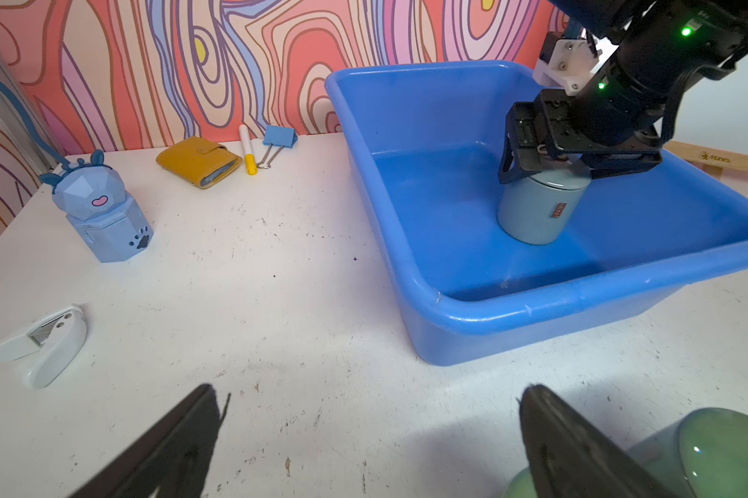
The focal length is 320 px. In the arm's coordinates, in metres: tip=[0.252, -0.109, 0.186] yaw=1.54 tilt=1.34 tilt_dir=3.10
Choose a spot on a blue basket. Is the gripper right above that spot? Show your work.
Blue basket: at (662, 231)
Where the gripper would land: below the image
Error right in the image ~ 0.291 m
Error up in the image ~ 0.191 m
Image right, in the arm's axes = (cos(yaw), sin(yaw)) = (cos(1.54), sin(1.54)) = (0.031, 1.000)
Image up, in the arm's axes = (-sin(yaw), cos(yaw)) = (-1.000, 0.031)
Move = error right * image right + error up * image up = 0.291 * (0.031, 1.000) + 0.191 * (-1.000, 0.031) = (-0.182, 0.297) m
Goal = tip + move = (0.252, -0.109) + (-0.182, 0.297) = (0.070, 0.188) m
Length of the move = sqrt((-0.182)**2 + 0.297**2) = 0.348 m
Lined up (within 0.02 m)? 0.348 >= 0.02, so no
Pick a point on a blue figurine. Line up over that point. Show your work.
Blue figurine: at (107, 219)
Where the gripper would land: below the image
Error right in the image ~ -0.266 m
Error up in the image ~ 0.212 m
Image right, in the arm's axes = (cos(yaw), sin(yaw)) = (cos(1.54), sin(1.54)) = (0.031, 1.000)
Image up, in the arm's axes = (-sin(yaw), cos(yaw)) = (-1.000, 0.031)
Move = error right * image right + error up * image up = -0.266 * (0.031, 1.000) + 0.212 * (-1.000, 0.031) = (-0.220, -0.259) m
Goal = tip + move = (0.252, -0.109) + (-0.220, -0.259) = (0.032, -0.368) m
Length of the move = sqrt((-0.220)**2 + (-0.259)**2) = 0.340 m
Lined up before the move (within 0.02 m)? 0.340 >= 0.02, so no
